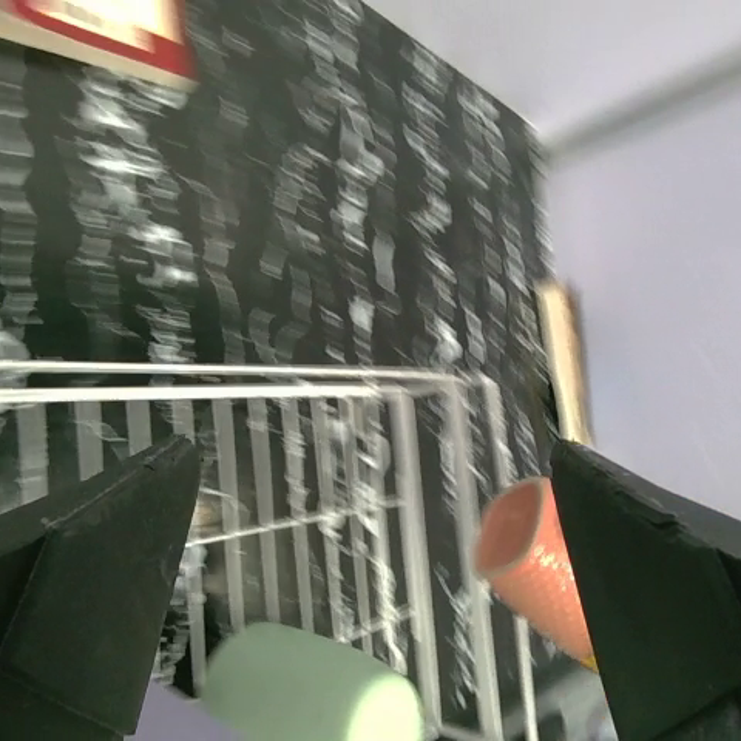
1. What side-to-side motion aligns the claw with the light green cup seen at column 314, row 687?
[A] left 3 centimeters
[B] right 3 centimeters
A
2. How far is the terracotta cup seen at column 537, row 564 from the end of the gripper fingers?
[A] 20 centimeters
[B] 10 centimeters
[C] 14 centimeters
[D] 29 centimeters
C
3. depth from camera for the light green cup seen at column 314, row 687
[A] 12 centimeters
[B] 7 centimeters
[C] 29 centimeters
[D] 18 centimeters
C
4. What is the depth gap between the gripper fingertips and the rack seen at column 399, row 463, along the approach direction only?
[A] 21 centimeters
[B] 4 centimeters
[C] 10 centimeters
[D] 2 centimeters
A
